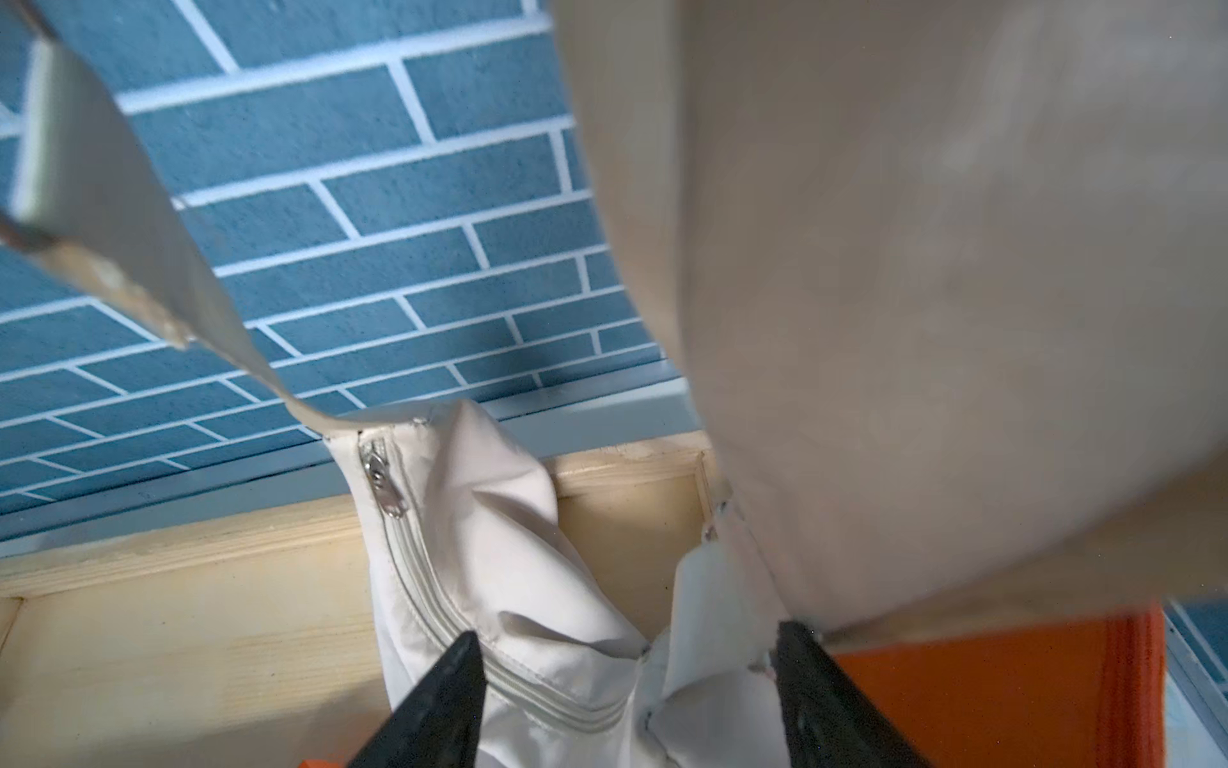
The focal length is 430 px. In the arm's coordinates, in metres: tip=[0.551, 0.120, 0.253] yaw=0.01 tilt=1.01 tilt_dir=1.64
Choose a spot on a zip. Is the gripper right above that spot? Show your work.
Zip: pixel (382, 479)
Where the gripper would land: (651, 666)
Gap right in the image ≈ -0.106 m
Gap up in the image ≈ 0.059 m
Image right, in the arm's axes = (cos(yaw), sin(yaw)) = (cos(0.01), sin(0.01)) = (1.000, 0.010)
Image up, in the arm's axes = (-sin(yaw), cos(yaw)) = (-0.010, 1.000)
Move = gap right × image right + gap up × image up = -0.106 × (1.000, 0.010) + 0.059 × (-0.010, 1.000) = (-0.107, 0.058) m
Goal = tip + move = (0.551, 0.120) + (-0.107, 0.058) = (0.444, 0.178) m
Distance to move = √((-0.107)² + 0.058²) = 0.122 m
Lined up (within 0.02 m)? 0.122 ≥ 0.02, so no
